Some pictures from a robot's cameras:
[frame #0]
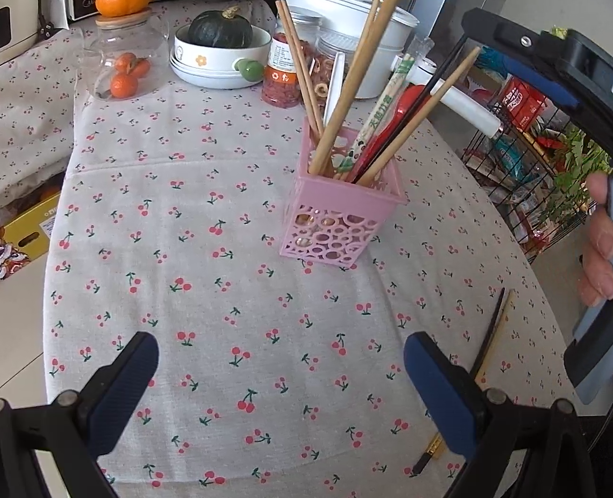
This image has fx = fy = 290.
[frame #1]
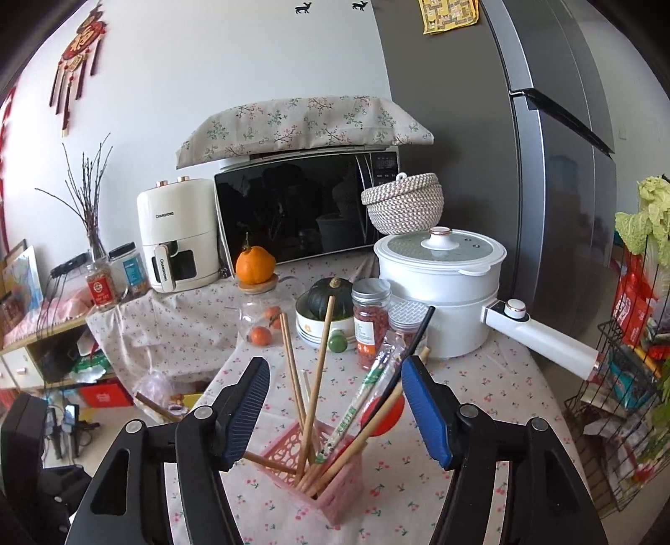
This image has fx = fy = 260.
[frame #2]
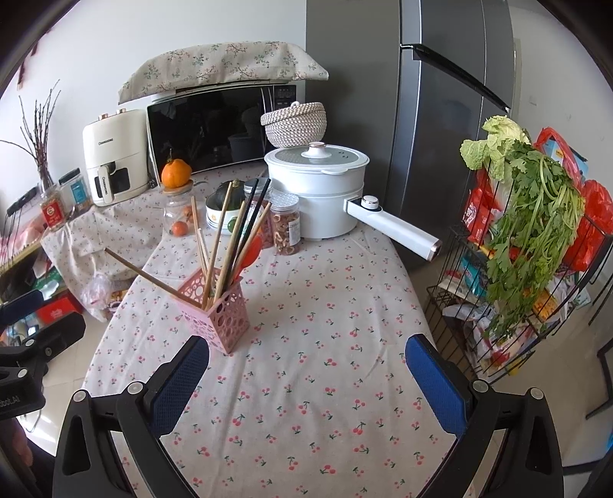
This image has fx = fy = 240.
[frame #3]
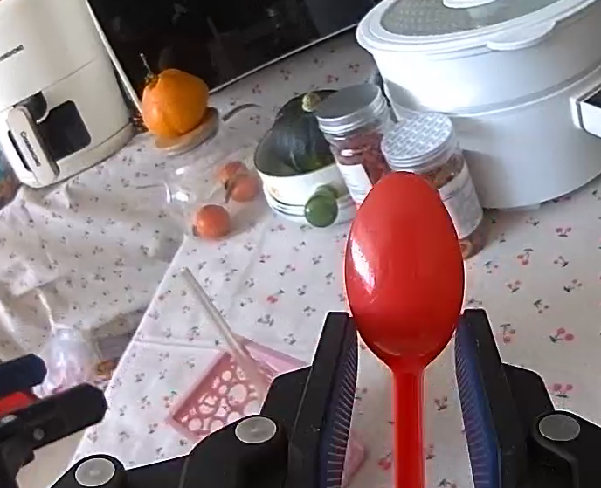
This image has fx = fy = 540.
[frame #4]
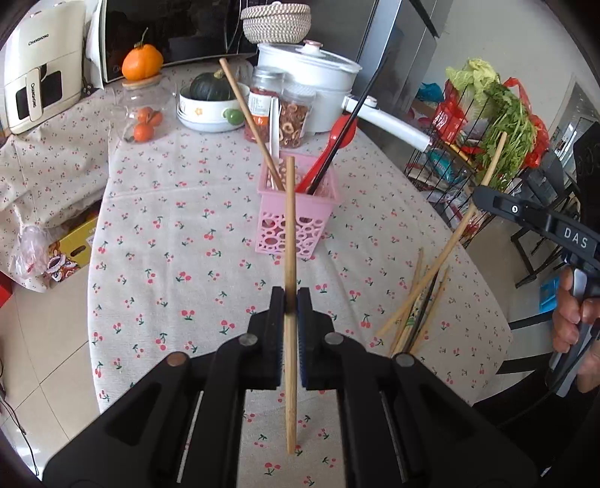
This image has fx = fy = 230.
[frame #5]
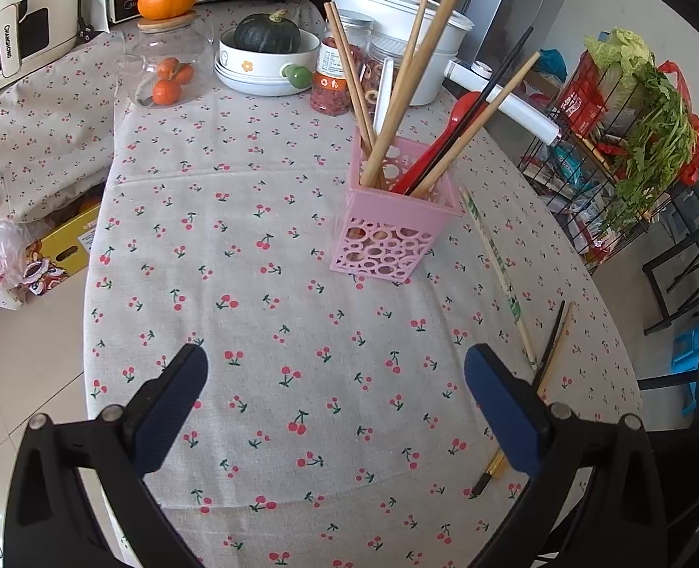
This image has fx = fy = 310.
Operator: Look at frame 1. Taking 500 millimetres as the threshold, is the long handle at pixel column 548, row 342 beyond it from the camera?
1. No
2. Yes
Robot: 1.
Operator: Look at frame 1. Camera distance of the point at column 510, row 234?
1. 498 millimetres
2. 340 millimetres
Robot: 1.
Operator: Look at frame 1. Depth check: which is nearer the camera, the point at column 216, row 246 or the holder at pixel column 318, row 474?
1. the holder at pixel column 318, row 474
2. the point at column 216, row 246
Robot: 1.
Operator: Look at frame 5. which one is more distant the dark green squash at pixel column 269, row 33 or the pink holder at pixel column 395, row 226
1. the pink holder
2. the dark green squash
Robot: 2.
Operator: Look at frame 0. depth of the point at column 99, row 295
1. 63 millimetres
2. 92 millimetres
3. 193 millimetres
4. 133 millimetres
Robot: 3.
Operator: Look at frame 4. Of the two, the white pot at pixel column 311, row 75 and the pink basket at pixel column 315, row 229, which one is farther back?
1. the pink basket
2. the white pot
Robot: 2.
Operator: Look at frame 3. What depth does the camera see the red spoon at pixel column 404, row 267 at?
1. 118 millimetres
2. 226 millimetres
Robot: 1.
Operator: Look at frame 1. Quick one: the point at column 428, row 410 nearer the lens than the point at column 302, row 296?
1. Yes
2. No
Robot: 1.
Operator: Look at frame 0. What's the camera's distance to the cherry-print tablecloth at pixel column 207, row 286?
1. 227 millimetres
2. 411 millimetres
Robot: 1.
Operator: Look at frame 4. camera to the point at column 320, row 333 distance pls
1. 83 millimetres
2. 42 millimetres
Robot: 1.
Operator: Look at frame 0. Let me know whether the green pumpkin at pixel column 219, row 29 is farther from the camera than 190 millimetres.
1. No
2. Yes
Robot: 2.
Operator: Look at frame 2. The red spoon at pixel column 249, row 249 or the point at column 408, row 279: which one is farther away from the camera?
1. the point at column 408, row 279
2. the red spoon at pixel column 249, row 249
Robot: 1.
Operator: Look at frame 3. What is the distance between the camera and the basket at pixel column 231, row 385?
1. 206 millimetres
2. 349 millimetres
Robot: 2.
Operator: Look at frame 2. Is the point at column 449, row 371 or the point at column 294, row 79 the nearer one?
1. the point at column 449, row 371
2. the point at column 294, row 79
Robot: 1.
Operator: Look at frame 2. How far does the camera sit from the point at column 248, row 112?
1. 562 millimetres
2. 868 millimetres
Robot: 1.
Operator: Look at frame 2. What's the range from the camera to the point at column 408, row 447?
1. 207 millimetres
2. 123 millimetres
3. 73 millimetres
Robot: 1.
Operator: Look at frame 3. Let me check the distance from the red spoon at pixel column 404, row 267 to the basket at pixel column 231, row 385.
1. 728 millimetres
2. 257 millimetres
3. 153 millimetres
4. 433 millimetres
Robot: 2.
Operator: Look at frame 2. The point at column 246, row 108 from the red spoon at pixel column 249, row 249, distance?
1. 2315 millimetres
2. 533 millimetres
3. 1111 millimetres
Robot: 2.
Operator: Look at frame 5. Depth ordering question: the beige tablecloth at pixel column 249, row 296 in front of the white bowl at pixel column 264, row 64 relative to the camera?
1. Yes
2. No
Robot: 1.
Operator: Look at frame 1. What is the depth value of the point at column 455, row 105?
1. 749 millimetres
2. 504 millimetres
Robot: 2.
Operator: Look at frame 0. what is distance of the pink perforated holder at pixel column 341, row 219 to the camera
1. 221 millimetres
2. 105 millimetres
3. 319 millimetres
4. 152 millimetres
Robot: 1.
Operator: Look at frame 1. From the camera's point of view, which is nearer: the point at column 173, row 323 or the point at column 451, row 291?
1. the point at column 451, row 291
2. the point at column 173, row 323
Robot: 1.
